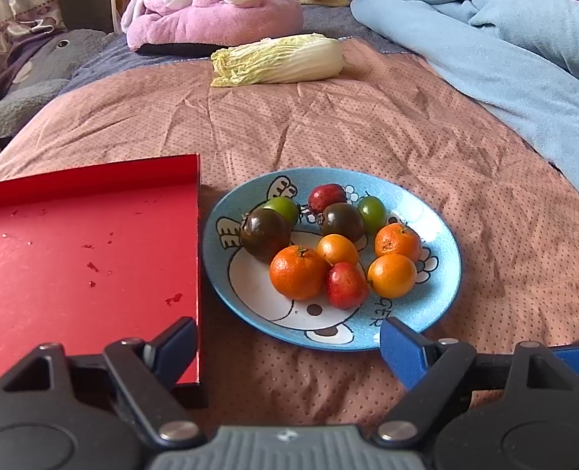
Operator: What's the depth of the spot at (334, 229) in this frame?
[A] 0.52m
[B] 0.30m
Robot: B
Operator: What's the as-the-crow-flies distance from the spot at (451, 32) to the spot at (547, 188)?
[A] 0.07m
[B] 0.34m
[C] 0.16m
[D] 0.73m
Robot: B
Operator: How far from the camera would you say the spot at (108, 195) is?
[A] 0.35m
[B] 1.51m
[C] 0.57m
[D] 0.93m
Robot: A
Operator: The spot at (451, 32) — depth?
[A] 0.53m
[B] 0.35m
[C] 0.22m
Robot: A
